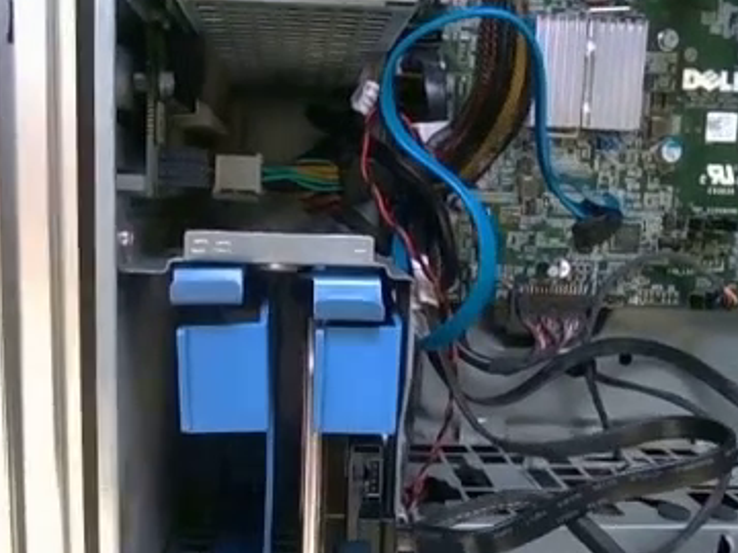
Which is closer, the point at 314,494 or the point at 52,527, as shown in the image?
the point at 314,494

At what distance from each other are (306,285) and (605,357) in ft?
0.637

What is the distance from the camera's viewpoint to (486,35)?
257mm

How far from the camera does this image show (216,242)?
187mm

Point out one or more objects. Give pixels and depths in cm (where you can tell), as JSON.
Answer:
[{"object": "disk", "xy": [347, 508], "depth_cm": 20.1}, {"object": "loose blue wire", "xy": [445, 175]}]

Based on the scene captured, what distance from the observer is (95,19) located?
6.64 inches

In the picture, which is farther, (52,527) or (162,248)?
(52,527)

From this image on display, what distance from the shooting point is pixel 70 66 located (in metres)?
0.329

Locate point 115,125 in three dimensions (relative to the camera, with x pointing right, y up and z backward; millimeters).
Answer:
(-55, 33, -175)

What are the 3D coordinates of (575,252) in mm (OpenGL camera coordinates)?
(83, 9, -333)

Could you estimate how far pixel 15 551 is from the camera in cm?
34.8

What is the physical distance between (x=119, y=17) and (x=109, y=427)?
9.0 cm

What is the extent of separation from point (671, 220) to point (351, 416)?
197 millimetres

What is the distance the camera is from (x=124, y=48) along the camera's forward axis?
18.0 centimetres

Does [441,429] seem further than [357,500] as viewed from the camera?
Yes

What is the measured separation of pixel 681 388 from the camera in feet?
1.164

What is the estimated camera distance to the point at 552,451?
332mm

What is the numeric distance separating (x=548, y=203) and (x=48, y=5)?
216 millimetres
